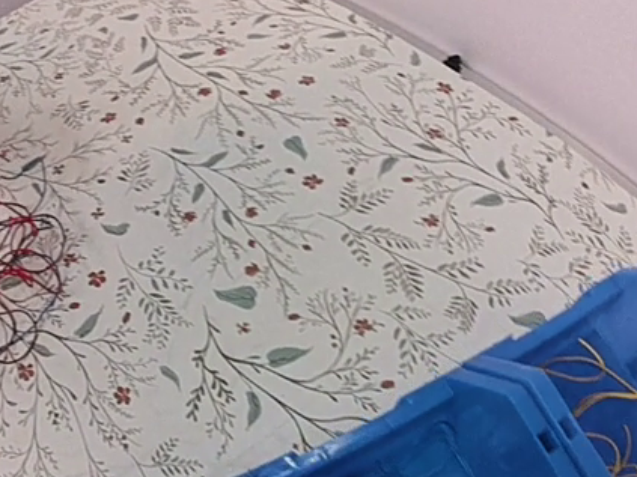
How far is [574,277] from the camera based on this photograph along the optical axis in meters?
0.390

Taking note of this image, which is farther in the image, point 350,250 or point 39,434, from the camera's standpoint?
point 350,250

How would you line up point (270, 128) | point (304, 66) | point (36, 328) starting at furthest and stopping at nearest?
1. point (304, 66)
2. point (270, 128)
3. point (36, 328)

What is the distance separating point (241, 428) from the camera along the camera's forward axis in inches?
12.81

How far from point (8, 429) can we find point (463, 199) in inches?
16.41

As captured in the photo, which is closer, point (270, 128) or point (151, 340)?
point (151, 340)

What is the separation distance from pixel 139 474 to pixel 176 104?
361 mm

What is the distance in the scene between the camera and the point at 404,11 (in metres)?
0.590

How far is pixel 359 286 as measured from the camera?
1.269 feet

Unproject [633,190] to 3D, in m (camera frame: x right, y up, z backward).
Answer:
(0.316, 0.053, -0.450)

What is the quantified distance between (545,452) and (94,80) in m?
0.572

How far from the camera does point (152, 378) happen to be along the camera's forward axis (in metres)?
0.345

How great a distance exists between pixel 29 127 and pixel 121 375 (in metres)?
0.326

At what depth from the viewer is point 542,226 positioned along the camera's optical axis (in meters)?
0.419

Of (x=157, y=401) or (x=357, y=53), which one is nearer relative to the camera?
(x=157, y=401)

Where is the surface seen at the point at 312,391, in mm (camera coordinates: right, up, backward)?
(-4, -105, -340)

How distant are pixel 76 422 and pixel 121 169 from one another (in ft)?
0.779

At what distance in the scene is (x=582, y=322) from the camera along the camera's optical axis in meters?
0.316

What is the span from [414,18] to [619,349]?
44.7 cm

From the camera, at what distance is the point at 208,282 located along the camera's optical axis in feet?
1.279

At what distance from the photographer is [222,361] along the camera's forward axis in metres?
0.353

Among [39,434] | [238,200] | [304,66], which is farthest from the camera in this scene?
[304,66]

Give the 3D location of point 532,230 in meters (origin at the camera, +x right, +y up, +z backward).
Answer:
(0.184, 0.008, -0.417)
